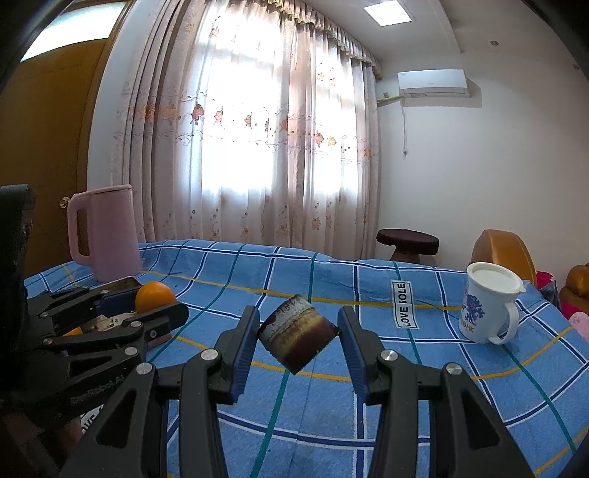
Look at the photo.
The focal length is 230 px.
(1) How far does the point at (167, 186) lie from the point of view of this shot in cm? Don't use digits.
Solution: Ninety-six centimetres.
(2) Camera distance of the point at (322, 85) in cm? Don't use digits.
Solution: One hundred fifty-one centimetres.
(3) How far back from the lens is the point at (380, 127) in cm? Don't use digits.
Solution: Two hundred twenty-two centimetres.
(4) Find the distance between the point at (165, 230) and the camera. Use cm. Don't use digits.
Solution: One hundred one centimetres.
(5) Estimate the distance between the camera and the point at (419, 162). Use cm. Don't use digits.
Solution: Two hundred four centimetres.
